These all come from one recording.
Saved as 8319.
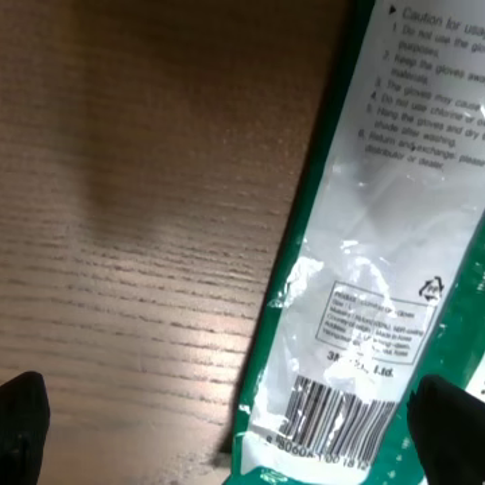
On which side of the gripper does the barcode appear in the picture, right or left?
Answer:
Right.
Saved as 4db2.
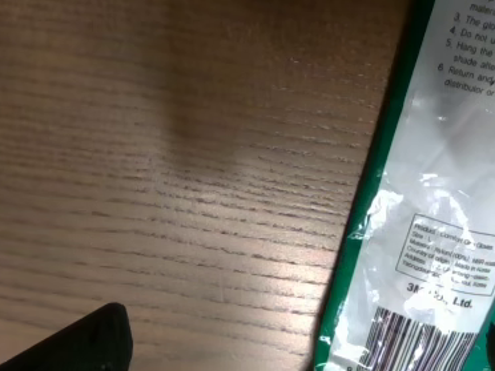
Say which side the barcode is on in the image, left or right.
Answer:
Right.
